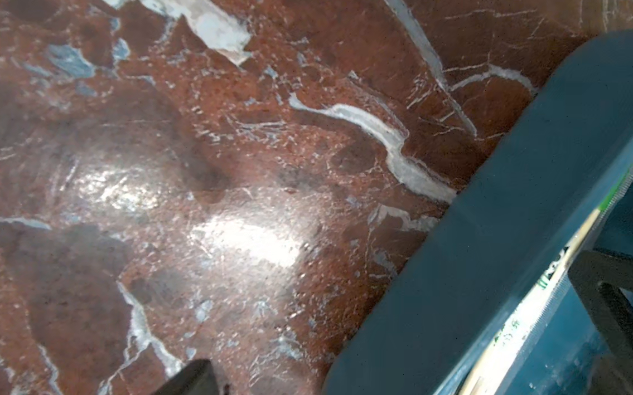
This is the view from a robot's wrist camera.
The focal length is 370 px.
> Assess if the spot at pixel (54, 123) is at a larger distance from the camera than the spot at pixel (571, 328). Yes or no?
no
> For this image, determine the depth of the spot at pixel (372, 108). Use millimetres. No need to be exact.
I'd estimate 137 mm.
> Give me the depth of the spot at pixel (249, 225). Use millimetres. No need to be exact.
Somewhere near 149 mm.
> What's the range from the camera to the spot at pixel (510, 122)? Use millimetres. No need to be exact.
About 146 mm.
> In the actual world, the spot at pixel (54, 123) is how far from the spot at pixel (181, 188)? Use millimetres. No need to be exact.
~37 mm
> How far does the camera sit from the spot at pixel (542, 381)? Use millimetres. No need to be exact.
207 mm.
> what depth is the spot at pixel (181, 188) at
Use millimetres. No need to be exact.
Roughly 141 mm.
